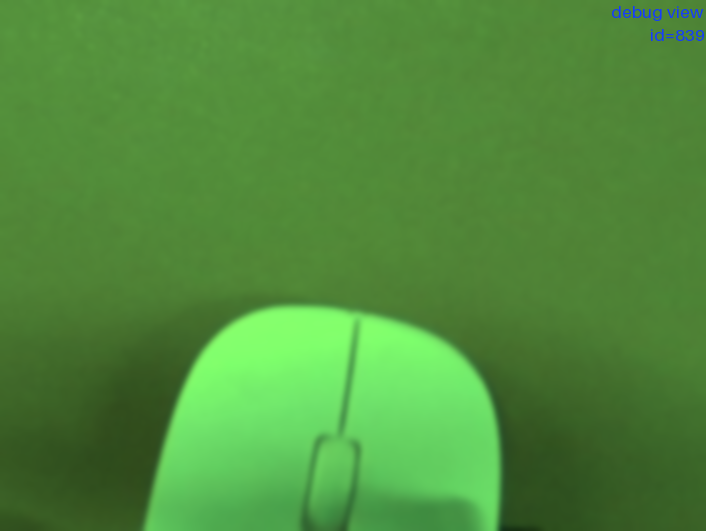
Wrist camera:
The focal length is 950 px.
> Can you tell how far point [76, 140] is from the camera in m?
~0.17 m
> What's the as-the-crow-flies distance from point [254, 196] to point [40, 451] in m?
~0.06 m
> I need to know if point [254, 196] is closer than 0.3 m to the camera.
Yes
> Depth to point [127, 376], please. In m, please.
~0.17 m
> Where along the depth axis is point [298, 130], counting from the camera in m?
~0.17 m
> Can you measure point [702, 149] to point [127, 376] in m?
~0.11 m
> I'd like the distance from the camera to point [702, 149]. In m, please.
~0.18 m
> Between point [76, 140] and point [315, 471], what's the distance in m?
~0.07 m
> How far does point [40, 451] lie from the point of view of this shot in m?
~0.18 m
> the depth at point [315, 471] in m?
~0.16 m
